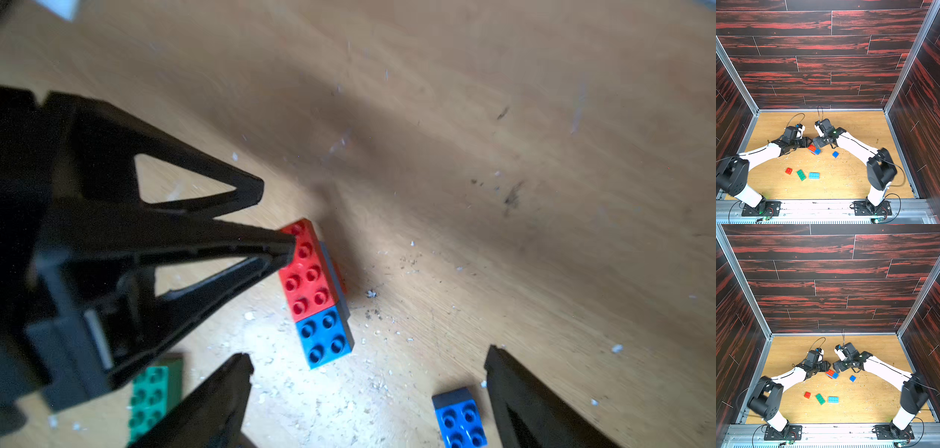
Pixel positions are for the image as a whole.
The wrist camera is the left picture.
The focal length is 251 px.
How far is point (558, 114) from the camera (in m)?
0.232
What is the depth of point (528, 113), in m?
0.234
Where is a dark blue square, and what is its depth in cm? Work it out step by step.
Position in the image: (458, 421)
Opposite edges: (439, 427), (479, 415)
Size in pixels = sqrt((479 - 439)**2 + (427 - 415)**2) = 42 px
Real size ~ 3.1 cm
Distance = focal length * real size / size in pixels = 251 * 3.1 / 42 = 18.5 cm
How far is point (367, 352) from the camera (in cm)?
22.0
